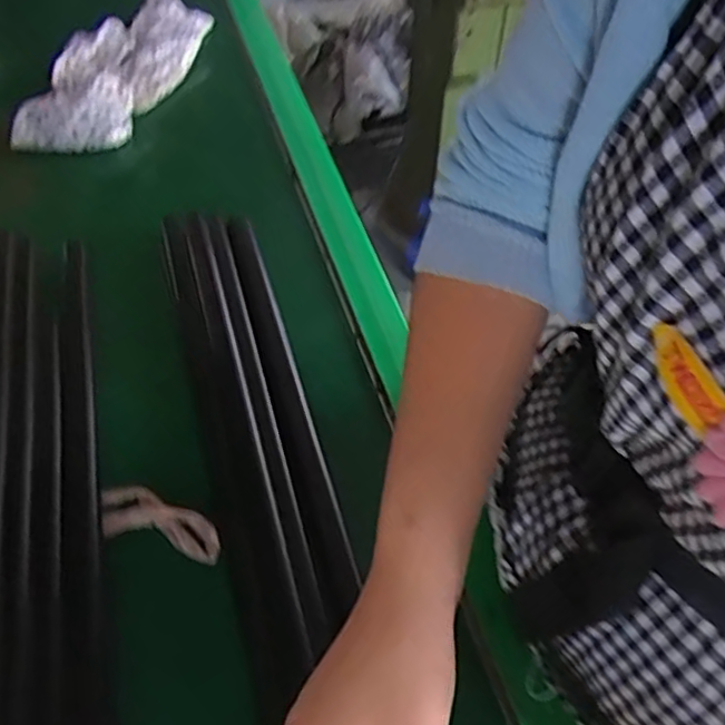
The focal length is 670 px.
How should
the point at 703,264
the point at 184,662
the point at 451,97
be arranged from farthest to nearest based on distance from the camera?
the point at 451,97, the point at 184,662, the point at 703,264

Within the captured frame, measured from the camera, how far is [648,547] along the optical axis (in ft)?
0.939

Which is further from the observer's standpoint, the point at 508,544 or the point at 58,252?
the point at 58,252

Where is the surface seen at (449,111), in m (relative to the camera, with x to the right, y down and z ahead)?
(0.164, -0.470, 1.243)

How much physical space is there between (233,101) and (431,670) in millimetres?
830

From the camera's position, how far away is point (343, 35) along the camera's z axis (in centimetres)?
190.8

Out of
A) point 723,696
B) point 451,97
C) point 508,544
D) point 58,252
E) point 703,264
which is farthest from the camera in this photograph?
point 451,97

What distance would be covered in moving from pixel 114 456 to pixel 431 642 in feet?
1.120

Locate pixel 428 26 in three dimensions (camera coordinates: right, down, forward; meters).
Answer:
(0.118, -0.601, 1.184)

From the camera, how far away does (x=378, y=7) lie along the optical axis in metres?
1.793

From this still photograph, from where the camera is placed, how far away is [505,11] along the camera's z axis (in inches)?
43.82

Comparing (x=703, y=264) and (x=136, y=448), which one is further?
(x=136, y=448)

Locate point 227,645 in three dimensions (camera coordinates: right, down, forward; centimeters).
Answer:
(-9.0, 18.9, 44.8)

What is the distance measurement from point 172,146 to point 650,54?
707 millimetres

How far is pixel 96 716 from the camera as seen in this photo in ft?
1.397

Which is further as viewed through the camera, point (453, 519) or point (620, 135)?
point (453, 519)

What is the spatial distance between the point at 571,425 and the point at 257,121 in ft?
2.505

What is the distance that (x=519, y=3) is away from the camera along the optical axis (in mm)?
1101

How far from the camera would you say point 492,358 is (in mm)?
319

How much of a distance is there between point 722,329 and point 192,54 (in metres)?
0.765

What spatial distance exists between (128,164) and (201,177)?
12.9 cm

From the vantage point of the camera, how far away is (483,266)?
0.336 meters

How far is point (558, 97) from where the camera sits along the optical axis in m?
0.278
